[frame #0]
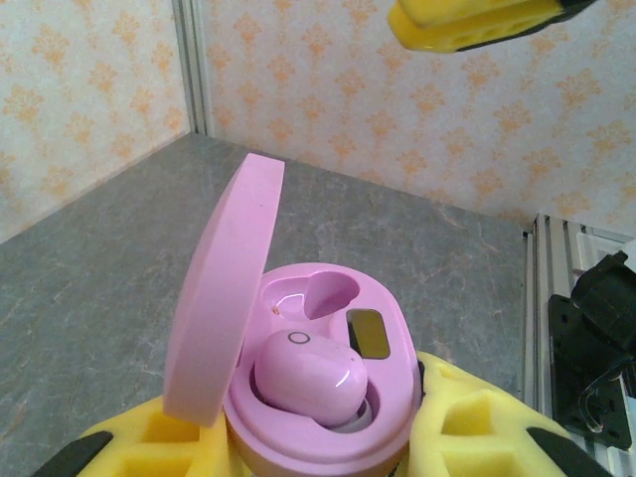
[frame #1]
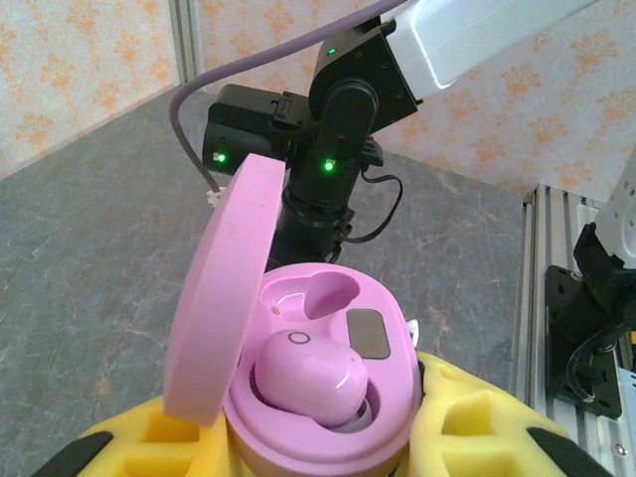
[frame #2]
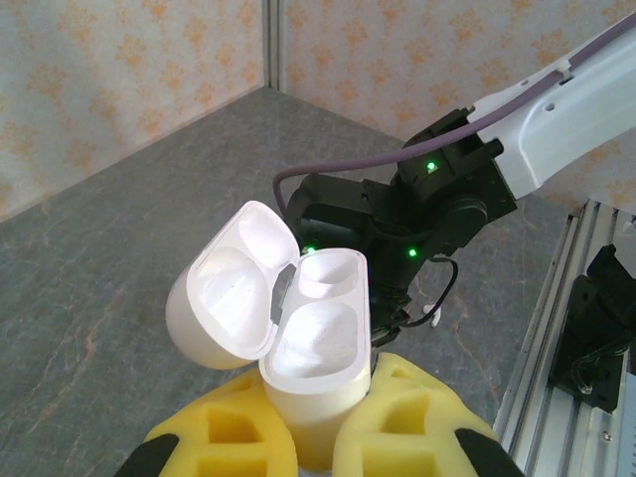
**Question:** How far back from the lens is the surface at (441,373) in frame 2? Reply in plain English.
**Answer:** From the lens, the surface at (441,373) in frame 2 is about 46.0 centimeters away.

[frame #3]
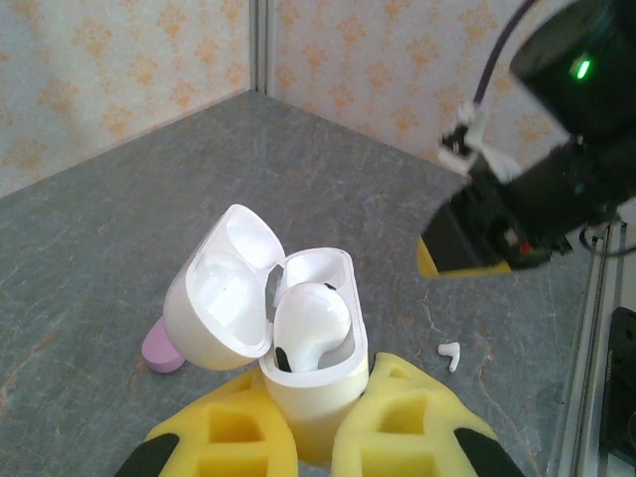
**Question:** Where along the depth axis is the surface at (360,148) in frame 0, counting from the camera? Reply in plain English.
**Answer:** Looking through the camera, the surface at (360,148) in frame 0 is about 77.9 centimeters away.

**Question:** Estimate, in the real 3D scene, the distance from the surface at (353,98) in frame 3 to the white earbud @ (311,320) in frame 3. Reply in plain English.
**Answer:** From the surface at (353,98) in frame 3 to the white earbud @ (311,320) in frame 3 it is 77.3 centimeters.

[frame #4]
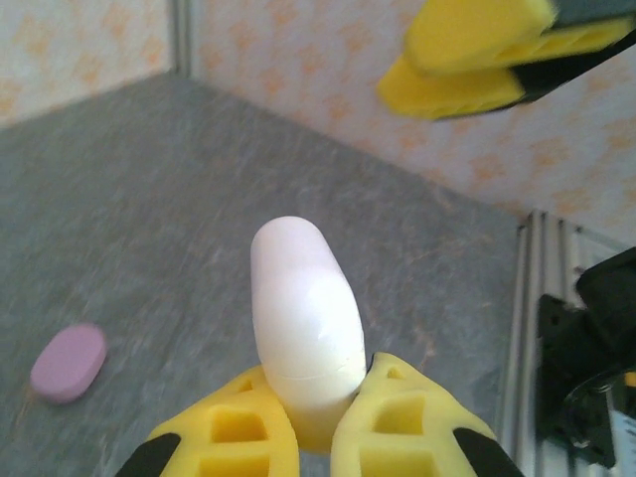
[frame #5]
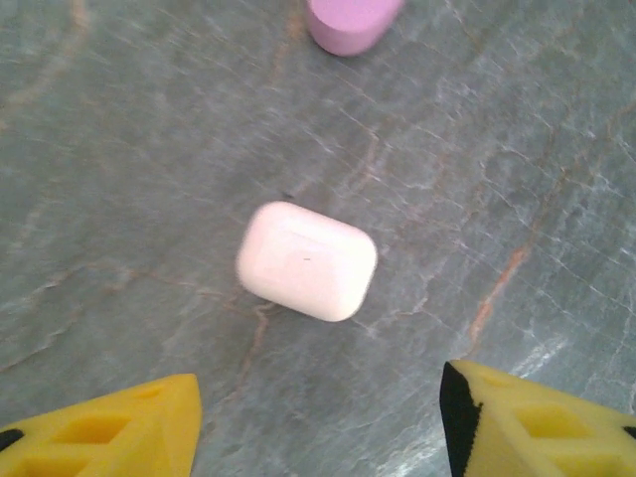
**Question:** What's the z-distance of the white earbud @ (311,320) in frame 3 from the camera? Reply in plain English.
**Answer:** Relative to the camera, the white earbud @ (311,320) in frame 3 sits at a depth of 7.3 centimeters.

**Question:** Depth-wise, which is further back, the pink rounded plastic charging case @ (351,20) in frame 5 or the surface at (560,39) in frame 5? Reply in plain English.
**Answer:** Seen from the camera, of the pink rounded plastic charging case @ (351,20) in frame 5 and the surface at (560,39) in frame 5 the further one is the surface at (560,39) in frame 5.

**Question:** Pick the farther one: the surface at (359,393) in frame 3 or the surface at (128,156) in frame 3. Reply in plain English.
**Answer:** For the surface at (359,393) in frame 3 versus the surface at (128,156) in frame 3, the deeper object is the surface at (128,156) in frame 3.

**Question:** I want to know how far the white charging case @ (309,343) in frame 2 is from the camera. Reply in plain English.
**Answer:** The depth of the white charging case @ (309,343) in frame 2 is 8.0 centimeters.

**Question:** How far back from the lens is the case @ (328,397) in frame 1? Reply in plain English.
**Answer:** The depth at the case @ (328,397) in frame 1 is 6.6 centimeters.

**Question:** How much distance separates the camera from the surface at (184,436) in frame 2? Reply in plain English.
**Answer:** The depth at the surface at (184,436) in frame 2 is 6.2 centimeters.

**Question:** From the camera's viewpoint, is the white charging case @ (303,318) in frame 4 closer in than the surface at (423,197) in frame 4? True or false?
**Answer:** True

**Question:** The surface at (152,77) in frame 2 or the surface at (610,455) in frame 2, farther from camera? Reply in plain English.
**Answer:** Between the surface at (152,77) in frame 2 and the surface at (610,455) in frame 2, the more distant from the lens is the surface at (152,77) in frame 2.

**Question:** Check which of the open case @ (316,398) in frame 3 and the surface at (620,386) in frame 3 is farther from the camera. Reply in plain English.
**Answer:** Between the open case @ (316,398) in frame 3 and the surface at (620,386) in frame 3, the more distant from the lens is the surface at (620,386) in frame 3.

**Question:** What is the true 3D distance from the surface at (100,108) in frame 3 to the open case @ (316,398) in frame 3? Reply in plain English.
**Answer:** The real-world distance between the surface at (100,108) in frame 3 and the open case @ (316,398) in frame 3 is approximately 67.1 centimeters.

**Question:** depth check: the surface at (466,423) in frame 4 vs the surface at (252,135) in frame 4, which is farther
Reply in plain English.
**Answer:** Of the surface at (466,423) in frame 4 and the surface at (252,135) in frame 4, the more distant from the viewpoint is the surface at (252,135) in frame 4.

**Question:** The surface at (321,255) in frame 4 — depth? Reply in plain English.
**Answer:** The surface at (321,255) in frame 4 lies at roughly 8.6 centimeters from the camera.

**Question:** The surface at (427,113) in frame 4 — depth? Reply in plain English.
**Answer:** The distance from the camera to the surface at (427,113) in frame 4 is 17.2 centimeters.

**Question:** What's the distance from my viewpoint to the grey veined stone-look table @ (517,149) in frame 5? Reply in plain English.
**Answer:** The estimated depth of the grey veined stone-look table @ (517,149) in frame 5 from the camera is 20.4 centimeters.

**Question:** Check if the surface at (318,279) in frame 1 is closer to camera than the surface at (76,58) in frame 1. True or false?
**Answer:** True

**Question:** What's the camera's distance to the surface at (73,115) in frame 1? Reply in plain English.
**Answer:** Relative to the camera, the surface at (73,115) in frame 1 sits at a depth of 63.0 centimeters.

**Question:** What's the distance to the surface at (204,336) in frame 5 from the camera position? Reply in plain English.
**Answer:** The estimated depth of the surface at (204,336) in frame 5 from the camera is 18.2 centimeters.

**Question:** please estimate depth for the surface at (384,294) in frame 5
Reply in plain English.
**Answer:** The range from the camera to the surface at (384,294) in frame 5 is 19.0 centimeters.

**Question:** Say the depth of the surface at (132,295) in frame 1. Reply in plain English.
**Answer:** Seen from the camera, the surface at (132,295) in frame 1 lies at a depth of 43.4 centimeters.

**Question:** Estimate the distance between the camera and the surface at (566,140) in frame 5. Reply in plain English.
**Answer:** The surface at (566,140) in frame 5 sits 20.7 centimeters from the camera.

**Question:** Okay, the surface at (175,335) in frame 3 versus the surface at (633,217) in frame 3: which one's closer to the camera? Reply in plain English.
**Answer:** Of the surface at (175,335) in frame 3 and the surface at (633,217) in frame 3, the camera is closer to the surface at (175,335) in frame 3.

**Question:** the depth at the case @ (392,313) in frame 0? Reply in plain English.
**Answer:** Relative to the camera, the case @ (392,313) in frame 0 sits at a depth of 9.2 centimeters.

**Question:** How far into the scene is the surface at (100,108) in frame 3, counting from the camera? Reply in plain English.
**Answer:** The distance between the lens and the surface at (100,108) in frame 3 is 60.4 centimeters.

